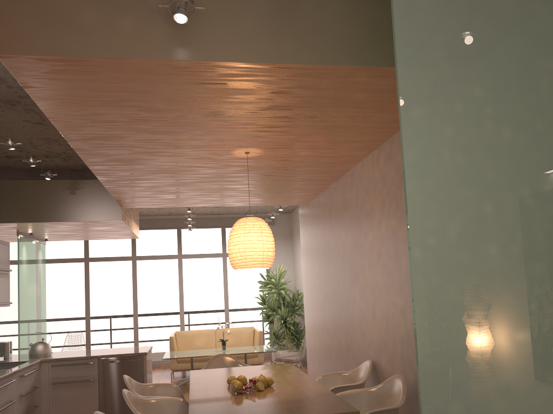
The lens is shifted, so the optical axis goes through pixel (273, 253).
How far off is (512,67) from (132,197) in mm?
4932

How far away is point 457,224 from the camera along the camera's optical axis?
1527 mm

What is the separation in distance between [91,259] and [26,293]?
3.37 meters

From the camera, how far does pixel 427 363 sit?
1.47m

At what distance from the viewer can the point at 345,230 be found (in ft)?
17.1

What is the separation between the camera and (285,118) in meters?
3.42

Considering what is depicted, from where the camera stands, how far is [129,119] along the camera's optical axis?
130 inches

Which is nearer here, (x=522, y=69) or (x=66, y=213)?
(x=522, y=69)

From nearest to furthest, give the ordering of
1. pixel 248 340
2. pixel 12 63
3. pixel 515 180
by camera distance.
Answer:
1. pixel 515 180
2. pixel 12 63
3. pixel 248 340

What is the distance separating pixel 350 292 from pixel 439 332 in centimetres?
367

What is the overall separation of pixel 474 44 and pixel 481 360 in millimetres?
1043

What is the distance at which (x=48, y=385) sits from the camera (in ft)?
18.1

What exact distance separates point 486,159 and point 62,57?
81.6 inches

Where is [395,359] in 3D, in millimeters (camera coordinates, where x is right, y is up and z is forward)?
(1035, -906, 4045)

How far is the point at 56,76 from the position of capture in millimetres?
2611

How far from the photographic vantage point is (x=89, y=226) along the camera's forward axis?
686cm

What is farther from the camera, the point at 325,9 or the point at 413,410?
the point at 413,410

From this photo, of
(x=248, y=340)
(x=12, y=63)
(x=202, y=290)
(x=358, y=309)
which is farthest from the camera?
(x=202, y=290)

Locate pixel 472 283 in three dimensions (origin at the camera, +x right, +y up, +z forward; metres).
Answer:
(0.64, -0.10, 1.52)

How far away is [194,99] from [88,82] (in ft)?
2.08

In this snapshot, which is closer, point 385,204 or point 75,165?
point 385,204

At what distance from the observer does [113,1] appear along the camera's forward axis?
2.46 meters

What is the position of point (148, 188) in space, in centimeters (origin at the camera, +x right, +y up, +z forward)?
(-142, 74, 541)
